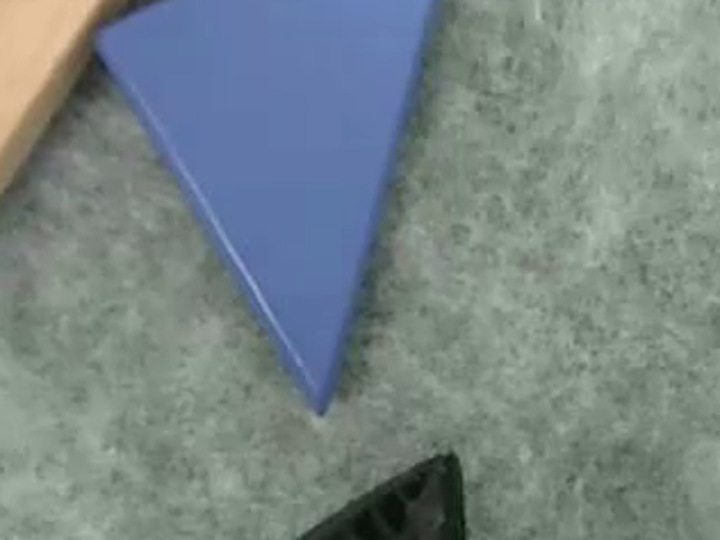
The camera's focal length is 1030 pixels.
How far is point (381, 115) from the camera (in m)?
0.117
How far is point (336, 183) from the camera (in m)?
0.116
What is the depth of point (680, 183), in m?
0.135
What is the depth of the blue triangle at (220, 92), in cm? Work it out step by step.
True size ≈ 3.2 cm
Endpoints: (106, 62), (399, 140)
Apparent size = √((399 − 106)² + (140 − 62)²) = 303 px
Depth = focal length × true size ÷ apparent size = 1030 × 3.2 ÷ 303 = 10.9 cm
